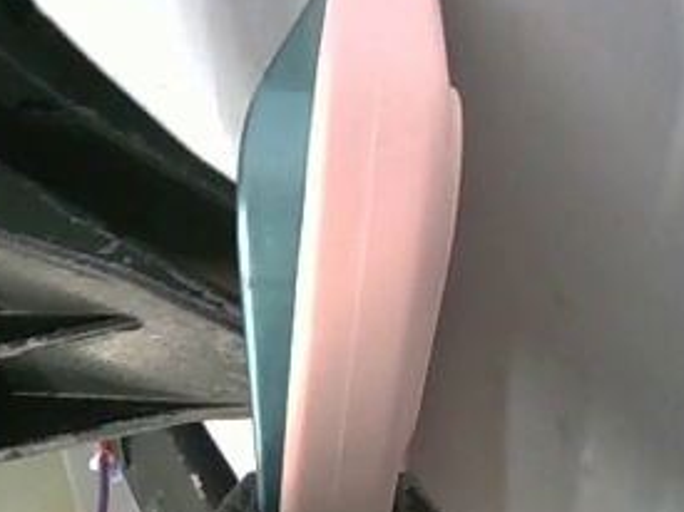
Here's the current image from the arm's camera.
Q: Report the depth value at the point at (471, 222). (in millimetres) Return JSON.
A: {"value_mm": 144}
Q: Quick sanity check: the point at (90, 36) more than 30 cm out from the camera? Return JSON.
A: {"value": true}
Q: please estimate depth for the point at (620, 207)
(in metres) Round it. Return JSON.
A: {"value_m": 0.11}
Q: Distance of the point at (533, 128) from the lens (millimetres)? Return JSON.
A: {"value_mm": 125}
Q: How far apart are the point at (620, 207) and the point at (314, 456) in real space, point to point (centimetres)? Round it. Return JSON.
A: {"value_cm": 4}
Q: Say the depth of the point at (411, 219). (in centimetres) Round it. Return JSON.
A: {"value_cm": 9}
